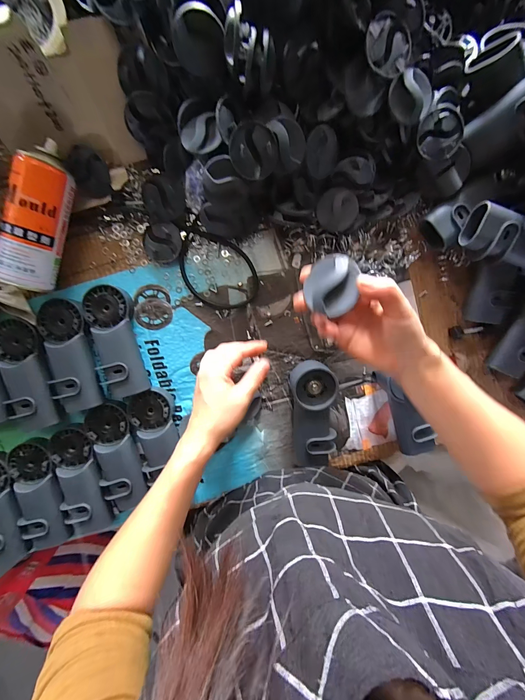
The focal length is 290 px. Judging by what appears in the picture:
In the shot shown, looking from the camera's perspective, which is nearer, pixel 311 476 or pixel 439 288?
pixel 311 476

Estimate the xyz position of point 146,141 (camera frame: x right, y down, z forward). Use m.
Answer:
(-0.153, -0.276, 0.379)

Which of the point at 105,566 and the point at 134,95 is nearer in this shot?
the point at 105,566

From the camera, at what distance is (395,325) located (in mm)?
264

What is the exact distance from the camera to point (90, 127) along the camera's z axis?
0.364m

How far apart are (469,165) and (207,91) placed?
1.132 ft

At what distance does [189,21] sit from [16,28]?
0.181 meters

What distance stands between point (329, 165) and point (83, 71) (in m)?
0.310

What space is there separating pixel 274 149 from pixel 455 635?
1.445 feet

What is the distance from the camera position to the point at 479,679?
0.447 ft

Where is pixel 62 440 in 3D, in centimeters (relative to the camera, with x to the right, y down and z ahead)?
(-30.3, 13.7, 43.6)

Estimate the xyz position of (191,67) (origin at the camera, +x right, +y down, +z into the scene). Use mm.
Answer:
(-80, -320, 325)

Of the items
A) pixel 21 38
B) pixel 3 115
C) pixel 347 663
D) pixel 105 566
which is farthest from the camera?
pixel 3 115

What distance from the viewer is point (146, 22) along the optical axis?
0.323 m

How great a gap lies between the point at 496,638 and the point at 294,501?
13.5cm

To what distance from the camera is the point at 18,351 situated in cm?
41.6

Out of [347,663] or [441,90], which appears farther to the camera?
[441,90]

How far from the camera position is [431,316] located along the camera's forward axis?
1.525ft

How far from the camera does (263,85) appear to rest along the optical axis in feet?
1.040

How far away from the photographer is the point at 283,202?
0.390 meters

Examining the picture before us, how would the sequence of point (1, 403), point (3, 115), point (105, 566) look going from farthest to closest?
point (1, 403)
point (3, 115)
point (105, 566)

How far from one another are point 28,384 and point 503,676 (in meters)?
0.536

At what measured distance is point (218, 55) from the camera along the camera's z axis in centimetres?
31.7
